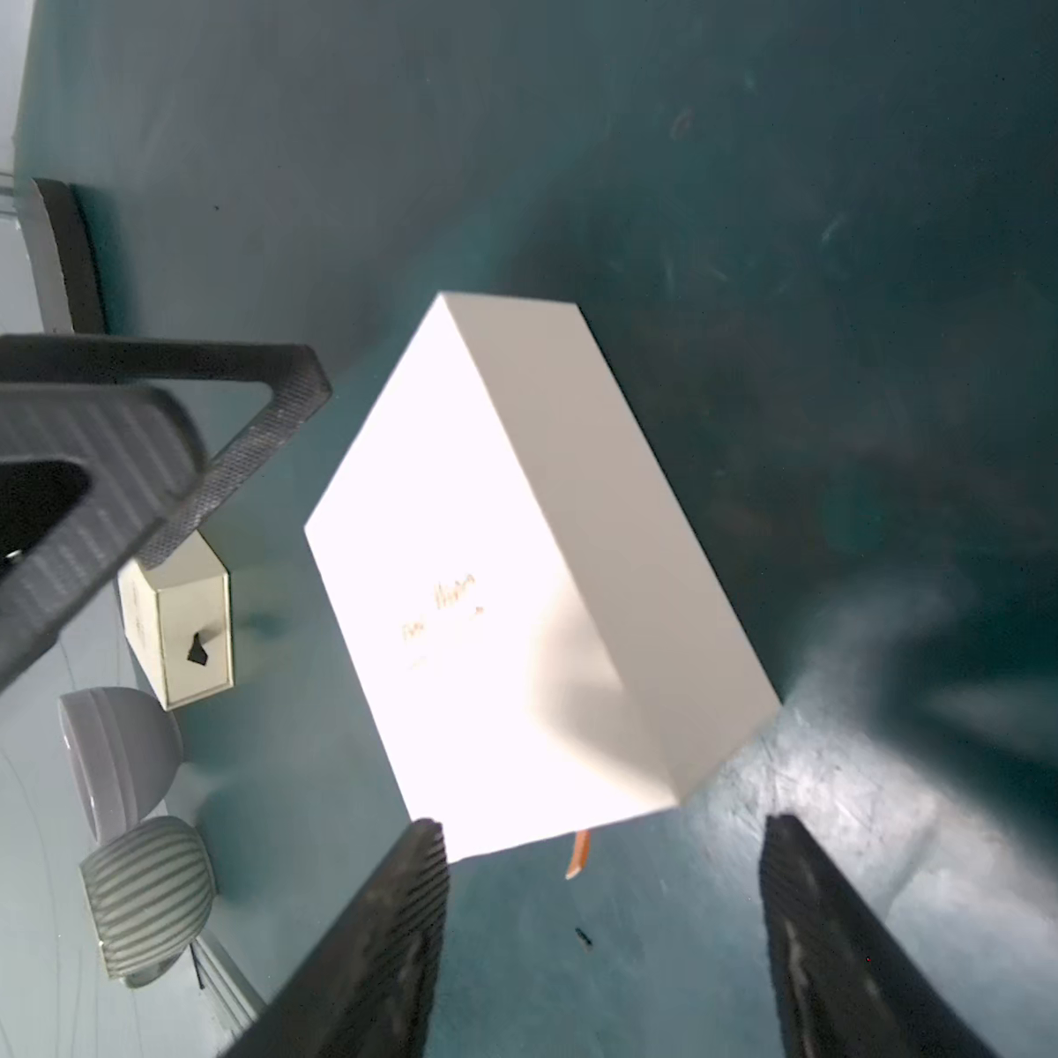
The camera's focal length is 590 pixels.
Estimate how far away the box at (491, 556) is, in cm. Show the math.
Physical size ≈ 9.3 cm
Endpoints: (396, 369), (625, 818)
Apparent size = √((625 − 396)² + (818 − 369)²) = 504 px
Depth = focal length × physical size / apparent size = 590 × 9.3 / 504 = 10.9 cm
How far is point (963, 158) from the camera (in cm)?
8.6
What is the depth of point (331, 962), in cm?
7.2
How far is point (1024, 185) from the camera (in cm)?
8.2
